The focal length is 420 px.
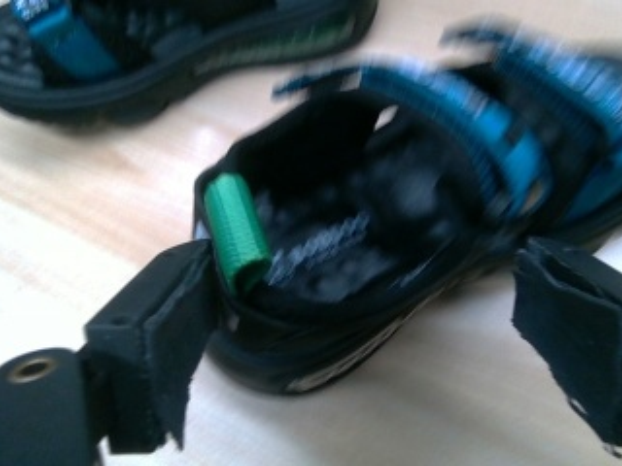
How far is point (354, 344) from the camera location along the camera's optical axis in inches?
4.71

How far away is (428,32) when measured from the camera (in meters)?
0.21

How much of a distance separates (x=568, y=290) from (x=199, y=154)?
166 millimetres

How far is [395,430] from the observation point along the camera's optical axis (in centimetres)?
14.3

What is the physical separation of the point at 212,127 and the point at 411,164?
4.44 inches

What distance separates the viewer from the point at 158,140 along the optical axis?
205 millimetres

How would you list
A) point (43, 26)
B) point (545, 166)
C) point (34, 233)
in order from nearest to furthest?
point (545, 166)
point (43, 26)
point (34, 233)

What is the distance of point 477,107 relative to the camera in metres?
0.11

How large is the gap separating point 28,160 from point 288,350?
6.84 inches

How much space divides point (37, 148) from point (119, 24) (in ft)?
0.26

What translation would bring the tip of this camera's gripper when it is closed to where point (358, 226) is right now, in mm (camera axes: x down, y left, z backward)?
(-9, 0, -16)

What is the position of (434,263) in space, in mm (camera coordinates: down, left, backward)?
(8, -34, -116)

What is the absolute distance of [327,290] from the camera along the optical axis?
121mm

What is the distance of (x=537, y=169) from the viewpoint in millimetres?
118

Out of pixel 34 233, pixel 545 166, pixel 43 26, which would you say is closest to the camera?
pixel 545 166

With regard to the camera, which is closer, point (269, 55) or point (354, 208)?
point (354, 208)

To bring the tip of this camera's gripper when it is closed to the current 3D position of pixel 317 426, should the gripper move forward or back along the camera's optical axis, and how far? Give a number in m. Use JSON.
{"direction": "forward", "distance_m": 0.035}

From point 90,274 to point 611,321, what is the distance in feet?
0.60

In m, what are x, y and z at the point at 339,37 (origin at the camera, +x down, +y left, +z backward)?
(-0.094, -0.014, -0.202)

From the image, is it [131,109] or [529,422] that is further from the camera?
[131,109]

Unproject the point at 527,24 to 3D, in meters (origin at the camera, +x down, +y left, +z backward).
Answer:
(-0.105, -0.109, -0.206)

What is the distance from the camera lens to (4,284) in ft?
0.61

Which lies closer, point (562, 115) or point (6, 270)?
point (562, 115)

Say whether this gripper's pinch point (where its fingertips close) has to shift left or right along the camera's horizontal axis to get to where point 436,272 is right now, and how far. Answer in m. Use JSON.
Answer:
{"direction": "right", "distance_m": 0.020}

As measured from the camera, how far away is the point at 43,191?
20.2cm

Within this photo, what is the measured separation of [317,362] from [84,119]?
155mm

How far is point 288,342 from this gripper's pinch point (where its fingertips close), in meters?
0.03
